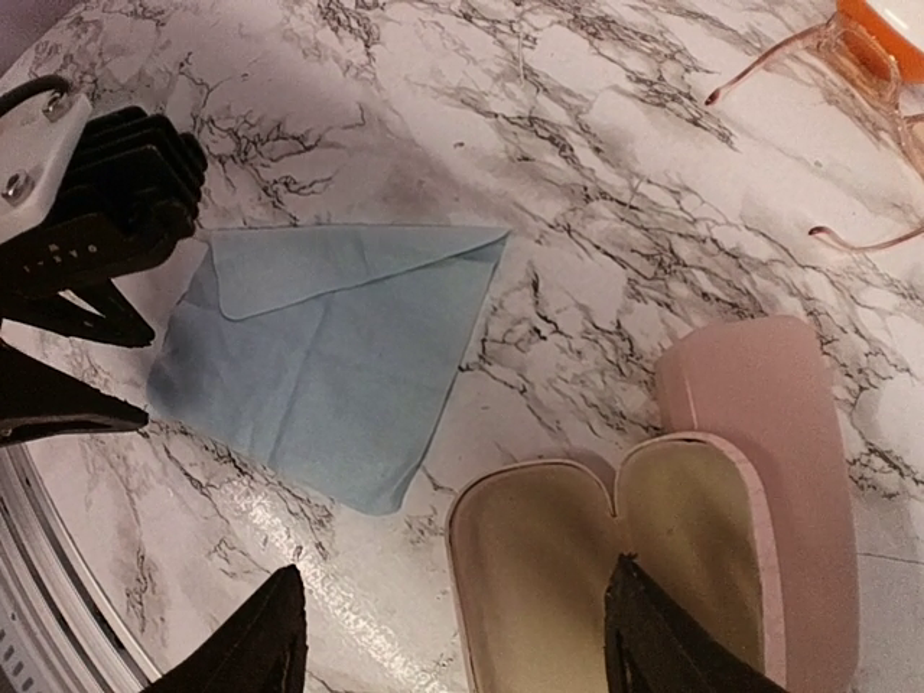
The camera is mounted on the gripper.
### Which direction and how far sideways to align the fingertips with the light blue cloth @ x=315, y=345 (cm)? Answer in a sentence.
It comes to 5.7cm left.

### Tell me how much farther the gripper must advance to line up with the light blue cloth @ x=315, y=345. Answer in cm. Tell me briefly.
About 12.2cm, forward only.

